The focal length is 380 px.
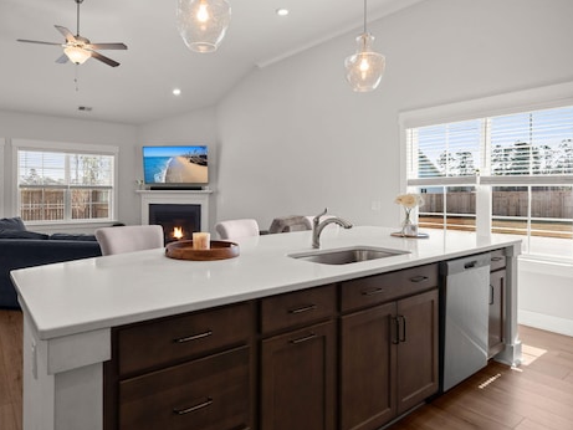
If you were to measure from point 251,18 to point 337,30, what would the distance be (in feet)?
3.85

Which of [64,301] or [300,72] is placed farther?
[300,72]

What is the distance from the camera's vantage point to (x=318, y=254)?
220 centimetres

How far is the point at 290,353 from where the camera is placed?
145cm

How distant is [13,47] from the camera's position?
4.62 m

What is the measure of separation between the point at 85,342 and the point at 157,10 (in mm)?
4370

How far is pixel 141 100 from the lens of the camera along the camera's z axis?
666cm

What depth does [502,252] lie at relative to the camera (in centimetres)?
282

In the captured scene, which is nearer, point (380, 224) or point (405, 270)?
point (405, 270)

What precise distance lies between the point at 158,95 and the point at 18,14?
8.76ft

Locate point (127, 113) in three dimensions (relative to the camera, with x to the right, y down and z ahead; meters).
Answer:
(-3.11, -1.98, 7.17)

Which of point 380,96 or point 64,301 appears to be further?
point 380,96

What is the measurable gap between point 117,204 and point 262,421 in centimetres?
731

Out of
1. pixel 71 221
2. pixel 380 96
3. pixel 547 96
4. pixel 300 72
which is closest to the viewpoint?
pixel 547 96

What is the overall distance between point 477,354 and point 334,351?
1368mm

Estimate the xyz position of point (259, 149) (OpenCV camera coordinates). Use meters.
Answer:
(-0.48, -1.12, 6.49)

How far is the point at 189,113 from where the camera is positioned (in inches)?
298

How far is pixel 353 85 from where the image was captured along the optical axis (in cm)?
297

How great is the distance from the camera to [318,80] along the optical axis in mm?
5416

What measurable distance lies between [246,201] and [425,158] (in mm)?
3278

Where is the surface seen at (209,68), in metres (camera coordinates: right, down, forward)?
(-1.27, -2.39, 6.09)

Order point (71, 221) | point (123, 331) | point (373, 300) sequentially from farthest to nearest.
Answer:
point (71, 221) > point (373, 300) > point (123, 331)

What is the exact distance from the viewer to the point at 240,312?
1299 mm
